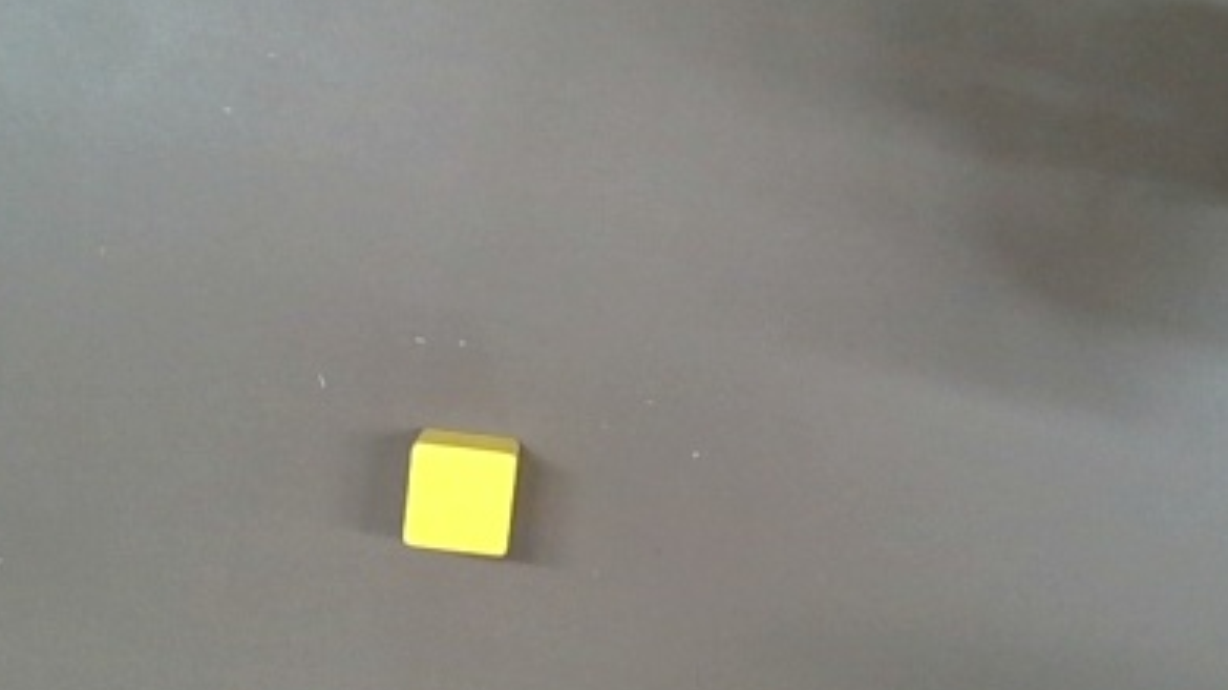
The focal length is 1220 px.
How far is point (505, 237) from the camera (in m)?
0.61
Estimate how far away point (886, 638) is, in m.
0.63
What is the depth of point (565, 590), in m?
0.63
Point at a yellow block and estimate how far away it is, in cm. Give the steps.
Pixel: (458, 477)
Opposite edges: (455, 549), (467, 433)
Apparent size = sqrt((467 - 455)^2 + (549 - 433)^2) = 117 px
Actual size ≈ 5.5 cm
Distance from the camera = focal length * actual size / apparent size = 1220 * 5.5 / 117 = 57.4 cm
